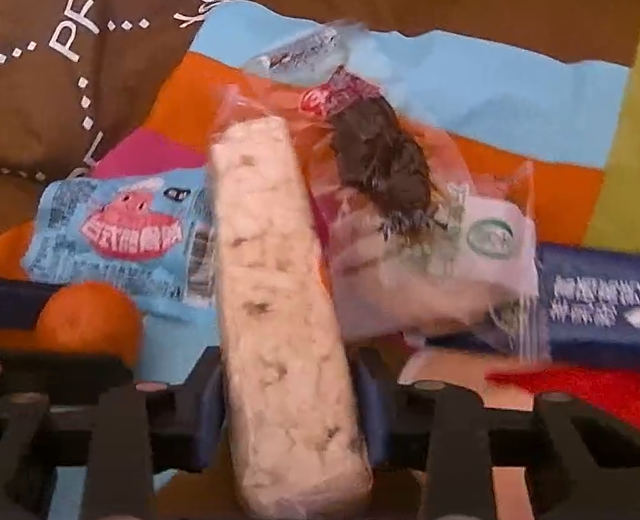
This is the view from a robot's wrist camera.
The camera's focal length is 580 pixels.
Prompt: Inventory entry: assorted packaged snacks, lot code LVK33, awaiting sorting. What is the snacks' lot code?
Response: The lot code for the snacks is LVK33.

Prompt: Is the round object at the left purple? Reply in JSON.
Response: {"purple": false, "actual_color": "orange"}

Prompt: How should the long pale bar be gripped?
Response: Hold it gently by its sides, since squeezing hard could crush or crumble it.

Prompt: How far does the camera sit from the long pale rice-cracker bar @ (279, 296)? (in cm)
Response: 13.0

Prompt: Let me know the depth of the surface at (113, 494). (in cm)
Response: 6.3

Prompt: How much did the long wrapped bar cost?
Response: Can't tell from the photo.

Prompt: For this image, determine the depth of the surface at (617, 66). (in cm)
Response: 18.1

